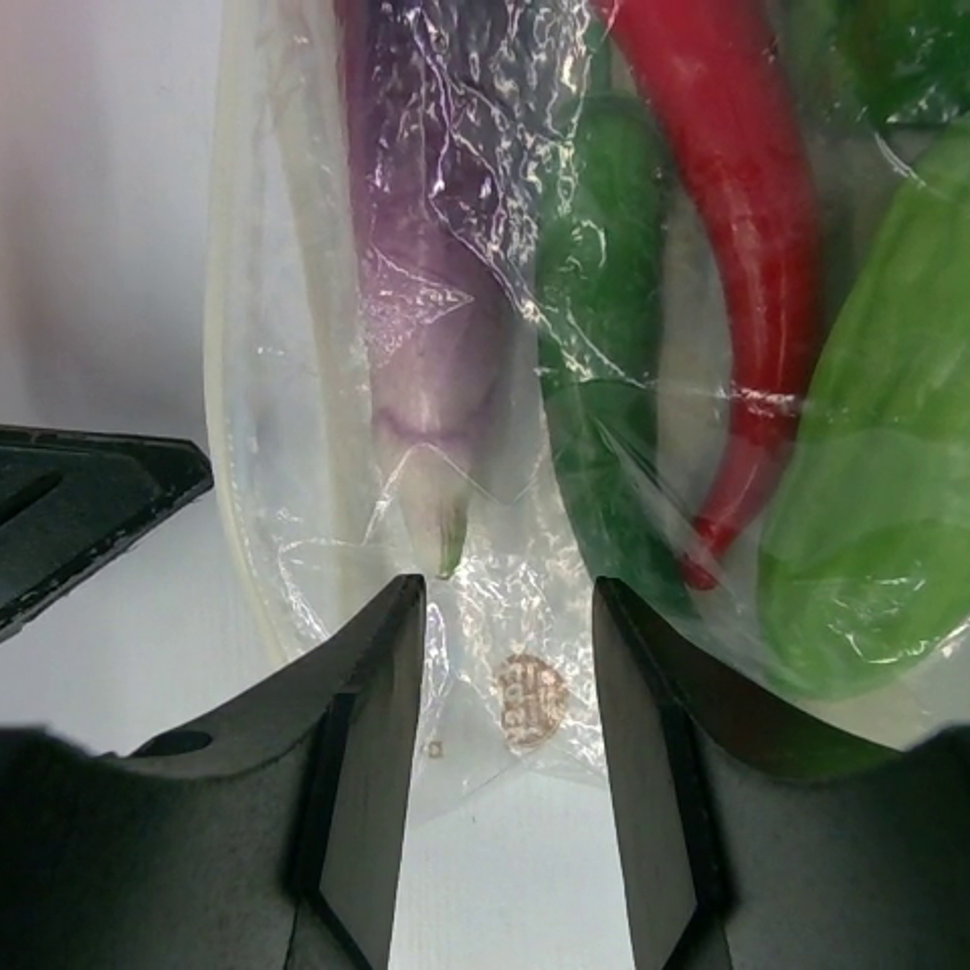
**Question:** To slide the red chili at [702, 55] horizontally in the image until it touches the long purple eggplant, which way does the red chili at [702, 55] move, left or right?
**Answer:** left

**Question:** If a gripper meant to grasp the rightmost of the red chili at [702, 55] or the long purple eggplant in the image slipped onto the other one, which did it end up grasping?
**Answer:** the long purple eggplant

